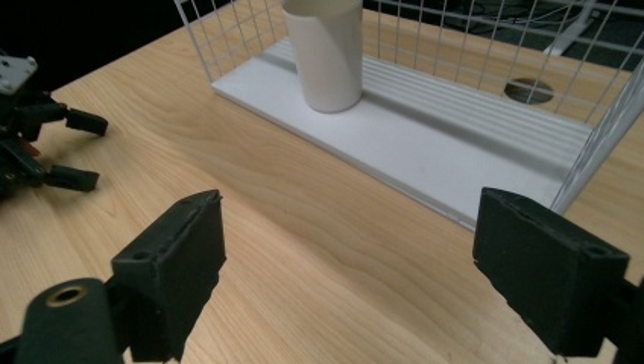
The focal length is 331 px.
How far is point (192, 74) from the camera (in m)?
0.472
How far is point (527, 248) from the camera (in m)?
0.074
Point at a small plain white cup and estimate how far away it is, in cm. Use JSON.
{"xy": [327, 57], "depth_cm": 29.9}
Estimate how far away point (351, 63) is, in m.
0.312
